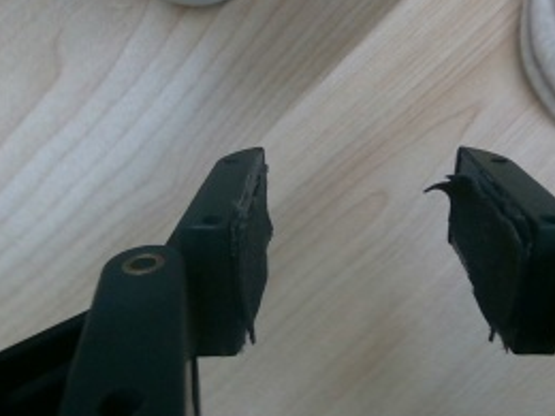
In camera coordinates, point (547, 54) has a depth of 16.8 centimeters.
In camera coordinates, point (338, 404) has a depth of 17.6 centimeters.
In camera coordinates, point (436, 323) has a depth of 17.2 centimeters.
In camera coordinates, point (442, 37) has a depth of 17.2 centimeters.
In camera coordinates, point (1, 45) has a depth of 18.7 centimeters.
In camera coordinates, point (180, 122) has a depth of 18.2 centimeters.
